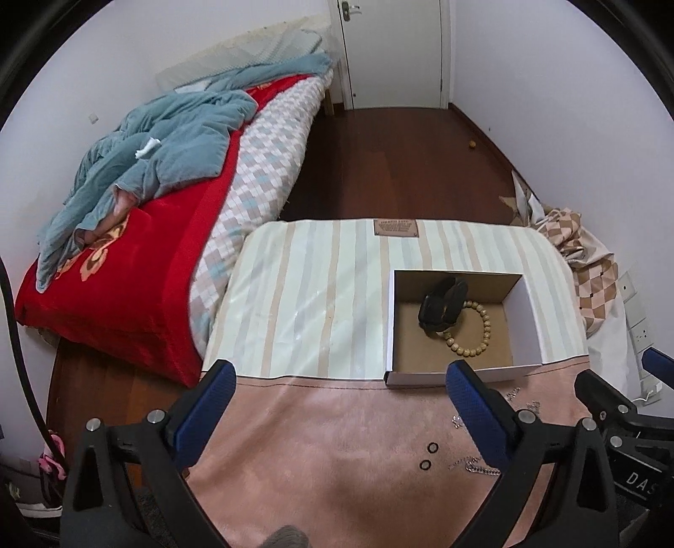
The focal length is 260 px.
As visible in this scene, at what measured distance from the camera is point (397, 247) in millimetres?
401

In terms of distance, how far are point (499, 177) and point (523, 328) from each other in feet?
4.395

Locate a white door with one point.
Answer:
[392, 51]

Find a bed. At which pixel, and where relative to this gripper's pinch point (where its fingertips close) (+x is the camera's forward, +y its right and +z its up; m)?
[139,253], offset (0.267, -0.395, 0.100)

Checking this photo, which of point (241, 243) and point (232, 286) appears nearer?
point (232, 286)

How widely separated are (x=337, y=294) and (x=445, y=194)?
1.035 metres

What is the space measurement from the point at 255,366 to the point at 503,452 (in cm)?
31.7

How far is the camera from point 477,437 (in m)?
0.072

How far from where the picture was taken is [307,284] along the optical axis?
0.383 meters

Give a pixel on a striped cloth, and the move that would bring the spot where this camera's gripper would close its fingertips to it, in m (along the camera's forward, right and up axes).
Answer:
(312, 287), offset (0.248, -0.039, 0.034)

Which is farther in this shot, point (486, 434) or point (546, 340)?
point (546, 340)

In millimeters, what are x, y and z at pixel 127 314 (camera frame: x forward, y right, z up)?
(358, -390, -51)

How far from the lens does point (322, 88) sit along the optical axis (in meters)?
1.084

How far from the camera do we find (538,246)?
0.358m

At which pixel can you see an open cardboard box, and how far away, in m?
(529, 321), 0.246 m

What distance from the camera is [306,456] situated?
253 mm

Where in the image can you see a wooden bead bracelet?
[470, 331]

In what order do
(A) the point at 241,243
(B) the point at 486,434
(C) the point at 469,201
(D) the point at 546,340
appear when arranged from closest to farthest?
(B) the point at 486,434 < (D) the point at 546,340 < (A) the point at 241,243 < (C) the point at 469,201

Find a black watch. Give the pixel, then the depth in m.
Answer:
(442, 306), 0.294 m

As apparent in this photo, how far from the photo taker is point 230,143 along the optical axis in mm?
593

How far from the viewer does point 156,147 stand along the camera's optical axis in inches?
20.89

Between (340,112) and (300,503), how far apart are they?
2.391m

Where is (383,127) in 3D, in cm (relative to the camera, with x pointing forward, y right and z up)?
(159.8, 32.0, 114.9)
